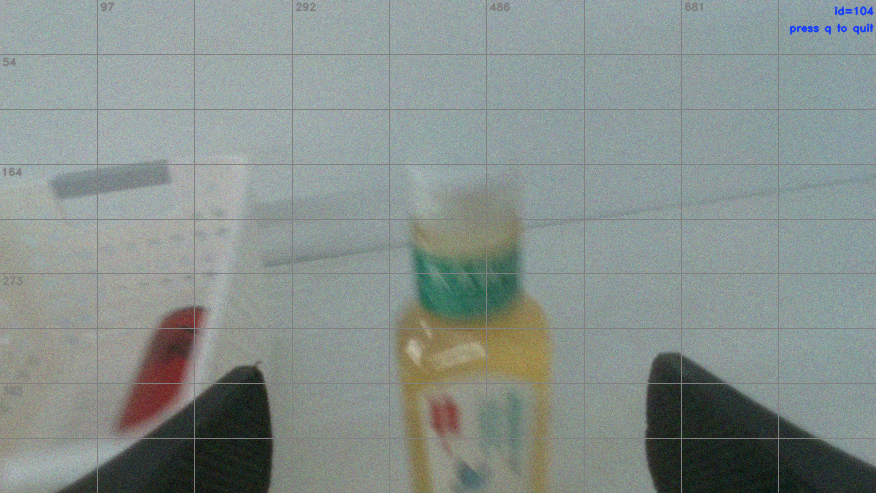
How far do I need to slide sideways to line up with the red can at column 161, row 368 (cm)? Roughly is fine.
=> left 18 centimetres
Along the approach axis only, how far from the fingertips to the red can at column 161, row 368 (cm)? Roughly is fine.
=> approximately 24 centimetres
